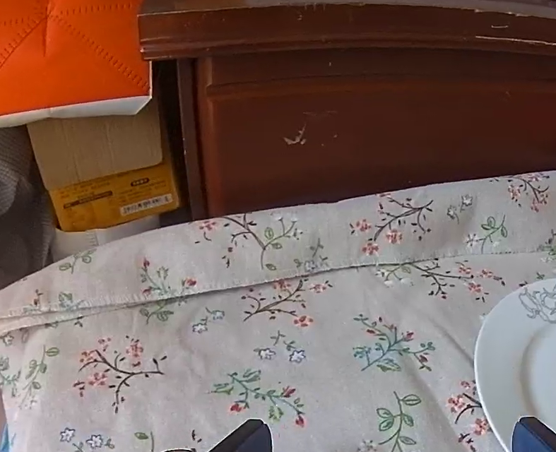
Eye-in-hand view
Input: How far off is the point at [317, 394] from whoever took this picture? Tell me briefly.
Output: Somewhere near 27.8 centimetres.
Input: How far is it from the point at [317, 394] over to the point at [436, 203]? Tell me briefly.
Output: Looks like 16.8 centimetres.
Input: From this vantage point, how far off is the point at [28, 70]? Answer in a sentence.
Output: That's 37.2 centimetres.
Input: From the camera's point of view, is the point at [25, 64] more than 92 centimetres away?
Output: No
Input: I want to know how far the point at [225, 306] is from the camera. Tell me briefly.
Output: 34.2 centimetres or so.
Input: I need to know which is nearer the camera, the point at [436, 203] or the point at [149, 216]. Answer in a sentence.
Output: That would be the point at [436, 203].
